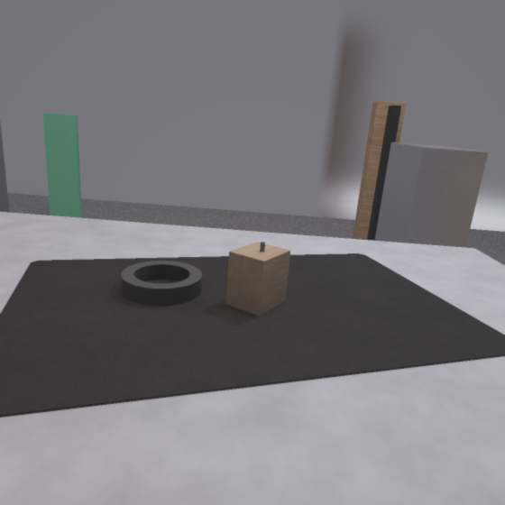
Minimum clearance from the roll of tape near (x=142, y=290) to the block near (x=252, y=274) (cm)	4.3 cm
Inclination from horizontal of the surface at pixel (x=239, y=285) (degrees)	90 degrees
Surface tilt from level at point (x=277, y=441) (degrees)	0 degrees
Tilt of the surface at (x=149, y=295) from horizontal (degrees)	90 degrees
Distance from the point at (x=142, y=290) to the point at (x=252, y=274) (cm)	14.1 cm
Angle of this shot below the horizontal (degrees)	17 degrees
